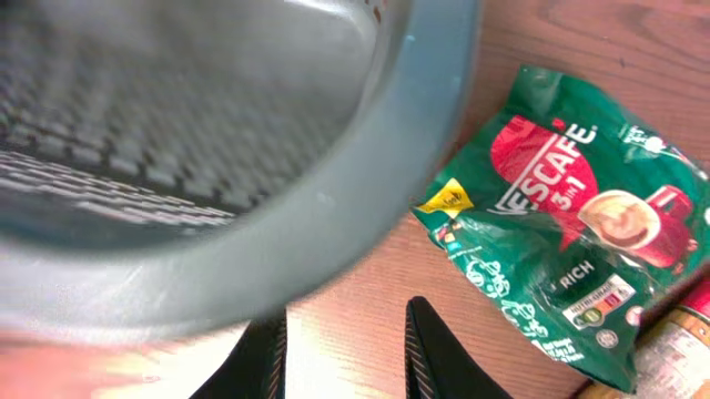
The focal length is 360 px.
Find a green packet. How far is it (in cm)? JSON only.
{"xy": [563, 211], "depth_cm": 28.6}
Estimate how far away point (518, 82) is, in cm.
33.1
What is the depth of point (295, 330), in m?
0.33
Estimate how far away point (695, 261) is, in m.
0.26
